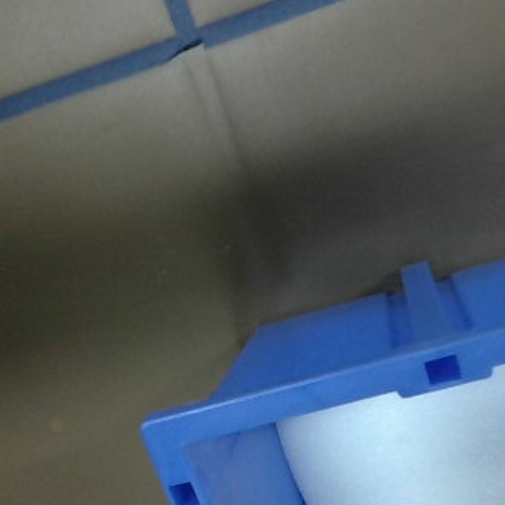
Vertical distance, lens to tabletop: 34 cm
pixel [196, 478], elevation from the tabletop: 14 cm
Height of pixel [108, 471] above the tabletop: 0 cm
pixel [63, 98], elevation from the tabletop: 0 cm
